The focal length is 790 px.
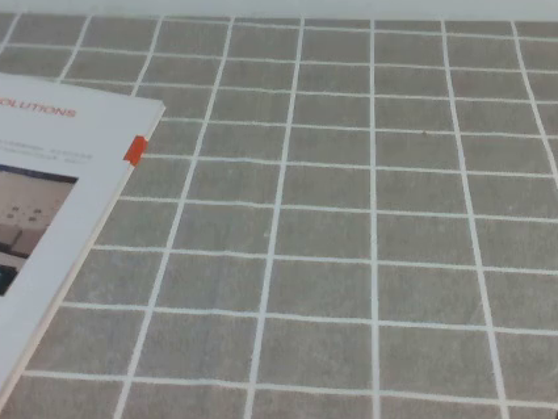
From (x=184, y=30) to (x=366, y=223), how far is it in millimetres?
232

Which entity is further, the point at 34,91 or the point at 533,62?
the point at 533,62

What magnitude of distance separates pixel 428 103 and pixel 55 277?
9.70 inches

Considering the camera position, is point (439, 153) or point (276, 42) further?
point (276, 42)

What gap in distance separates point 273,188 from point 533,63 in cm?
21.6

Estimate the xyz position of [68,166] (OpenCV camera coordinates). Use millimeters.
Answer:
(-109, -22, 418)

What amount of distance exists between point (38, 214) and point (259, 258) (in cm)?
10.9

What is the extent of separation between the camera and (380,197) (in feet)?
1.326

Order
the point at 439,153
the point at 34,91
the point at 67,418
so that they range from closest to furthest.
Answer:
the point at 67,418, the point at 439,153, the point at 34,91

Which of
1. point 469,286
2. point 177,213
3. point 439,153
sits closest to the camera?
point 469,286

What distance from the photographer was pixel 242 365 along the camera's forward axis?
12.37 inches

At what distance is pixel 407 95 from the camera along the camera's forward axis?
487 millimetres

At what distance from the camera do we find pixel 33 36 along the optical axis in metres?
0.538

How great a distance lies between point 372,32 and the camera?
1.811 ft

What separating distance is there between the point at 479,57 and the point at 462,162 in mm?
124

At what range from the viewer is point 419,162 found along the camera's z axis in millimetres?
430

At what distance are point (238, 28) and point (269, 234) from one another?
0.723 ft

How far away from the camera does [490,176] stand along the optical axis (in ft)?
1.380

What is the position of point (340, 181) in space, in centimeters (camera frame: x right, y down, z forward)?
(3.2, -1.4, 41.5)

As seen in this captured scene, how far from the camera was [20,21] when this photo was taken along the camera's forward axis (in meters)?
0.553

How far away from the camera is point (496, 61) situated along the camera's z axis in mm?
521

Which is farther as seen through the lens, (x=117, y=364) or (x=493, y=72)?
(x=493, y=72)

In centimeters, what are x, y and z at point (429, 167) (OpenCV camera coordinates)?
(8.1, -2.2, 42.7)
